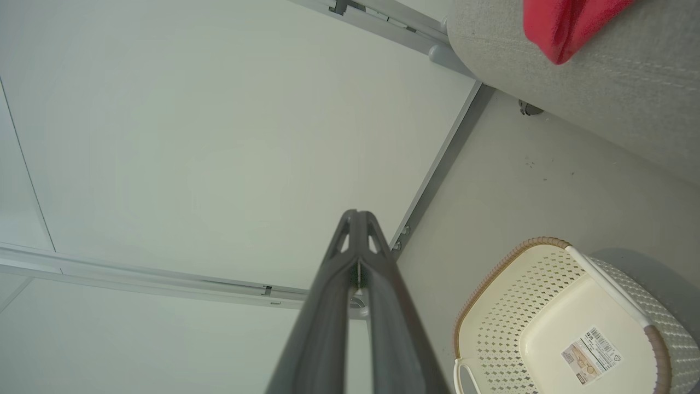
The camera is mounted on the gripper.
When you look at this photo, can you tell me which of the two, point 538,248 or point 184,187, is positioned farther away from the camera that took it?
point 184,187
Does point 530,66 or point 138,279 sit farther from the camera?
point 138,279
What's the depth of point 197,126 in this frame? Measure in mm. Just the number.
723
From the camera, how far is point 436,100? Measure in mm. Just the number.
743
Does point 68,83 lie beyond 1000 millimeters of the camera? Answer yes or no.
no
